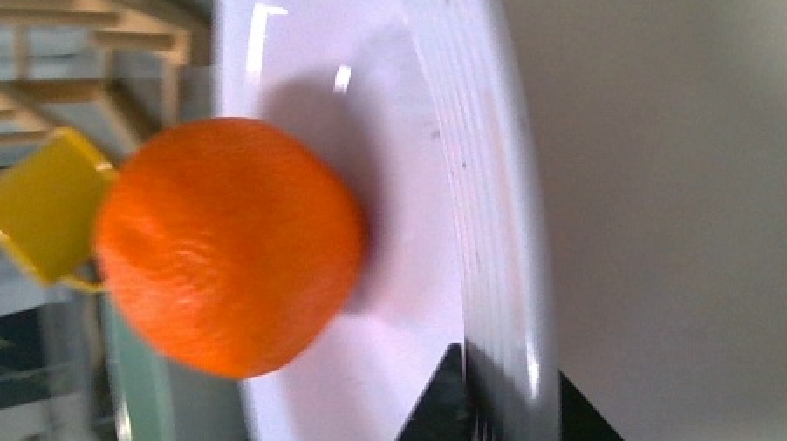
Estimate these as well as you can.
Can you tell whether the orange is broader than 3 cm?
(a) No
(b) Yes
b

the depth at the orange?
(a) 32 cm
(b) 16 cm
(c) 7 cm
b

